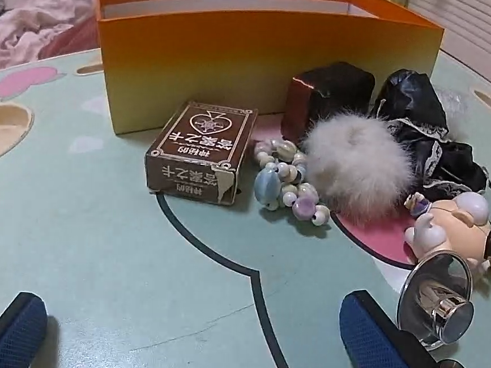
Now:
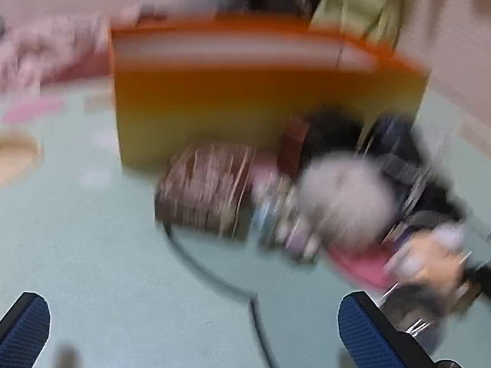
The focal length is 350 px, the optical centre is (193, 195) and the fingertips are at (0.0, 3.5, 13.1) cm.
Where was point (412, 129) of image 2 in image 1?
[427, 88]
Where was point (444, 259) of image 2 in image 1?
[467, 231]
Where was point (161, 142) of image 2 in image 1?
[154, 105]
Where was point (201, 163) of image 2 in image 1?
[197, 127]
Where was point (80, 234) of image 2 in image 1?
[67, 207]
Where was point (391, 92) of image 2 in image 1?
[403, 48]
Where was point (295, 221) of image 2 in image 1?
[301, 187]
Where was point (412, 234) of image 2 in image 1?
[430, 204]
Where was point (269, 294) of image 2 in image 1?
[273, 269]
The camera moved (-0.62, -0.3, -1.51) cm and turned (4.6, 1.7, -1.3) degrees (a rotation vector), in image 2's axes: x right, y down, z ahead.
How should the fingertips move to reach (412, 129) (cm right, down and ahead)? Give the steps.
In image 1: (427, 88)
Lens distortion: too large to triangulate
Depth ≈ 17.9 cm
Right of the camera ≈ 13.2 cm
Down from the camera ≈ -4.0 cm
From the fingertips = (right, down, depth) − fingertips = (13.2, -4.0, 17.9) − (0.0, 3.5, 13.1) = (13.2, -7.5, 4.8) cm
Between the fingers? no
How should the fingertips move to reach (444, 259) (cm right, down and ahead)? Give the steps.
In image 1: (467, 231)
Lens distortion: too large to triangulate
Depth ≈ 12.0 cm
Right of the camera ≈ 10.8 cm
Down from the camera ≈ 2.7 cm
From the fingertips = (right, down, depth) − fingertips = (10.8, 2.7, 12.0) − (0.0, 3.5, 13.1) = (10.8, -0.8, -1.1) cm
Between the fingers? no
